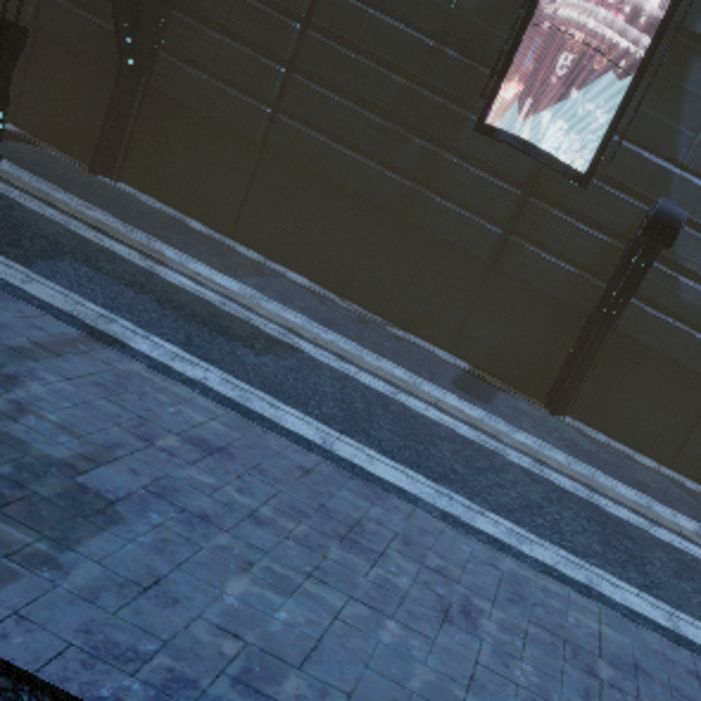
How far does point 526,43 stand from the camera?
17.3 meters

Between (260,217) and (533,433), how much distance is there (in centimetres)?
886

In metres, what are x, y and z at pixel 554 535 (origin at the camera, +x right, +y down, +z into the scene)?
(2.83, 2.55, 9.92)

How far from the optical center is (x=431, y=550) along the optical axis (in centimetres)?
804

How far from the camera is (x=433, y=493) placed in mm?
9637

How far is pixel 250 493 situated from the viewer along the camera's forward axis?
7.71 metres

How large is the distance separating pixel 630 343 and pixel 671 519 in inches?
205

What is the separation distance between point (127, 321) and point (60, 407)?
328cm

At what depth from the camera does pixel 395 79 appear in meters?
18.1

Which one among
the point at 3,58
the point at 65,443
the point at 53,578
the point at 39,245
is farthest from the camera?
the point at 3,58

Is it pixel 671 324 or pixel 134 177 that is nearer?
pixel 671 324

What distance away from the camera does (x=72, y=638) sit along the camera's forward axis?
4929 mm

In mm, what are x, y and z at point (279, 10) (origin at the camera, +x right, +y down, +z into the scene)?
(-1338, -7342, 18964)

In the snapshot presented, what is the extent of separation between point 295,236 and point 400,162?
311 centimetres

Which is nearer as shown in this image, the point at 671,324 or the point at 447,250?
the point at 671,324

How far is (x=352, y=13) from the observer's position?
59.8ft

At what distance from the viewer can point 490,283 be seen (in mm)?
18088

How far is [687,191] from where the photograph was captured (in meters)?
16.3

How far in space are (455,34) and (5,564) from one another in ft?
51.2

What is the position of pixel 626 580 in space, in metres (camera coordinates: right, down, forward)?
(3.69, 3.07, 9.39)

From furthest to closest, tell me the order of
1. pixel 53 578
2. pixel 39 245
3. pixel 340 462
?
pixel 39 245, pixel 340 462, pixel 53 578

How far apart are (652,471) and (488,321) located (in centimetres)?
523

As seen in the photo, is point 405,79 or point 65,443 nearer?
point 65,443
